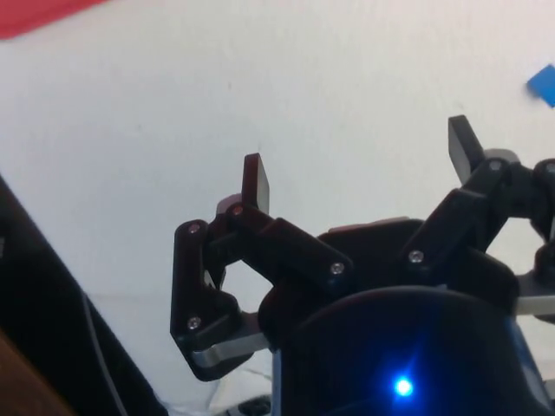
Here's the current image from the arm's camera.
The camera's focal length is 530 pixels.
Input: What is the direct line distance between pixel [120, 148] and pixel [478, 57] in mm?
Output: 406 mm
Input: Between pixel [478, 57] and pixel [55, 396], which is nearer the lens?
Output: pixel [478, 57]
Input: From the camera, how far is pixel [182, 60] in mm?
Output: 545 mm
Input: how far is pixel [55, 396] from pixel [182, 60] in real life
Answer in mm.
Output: 849 mm
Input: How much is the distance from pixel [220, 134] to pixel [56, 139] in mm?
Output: 183 mm
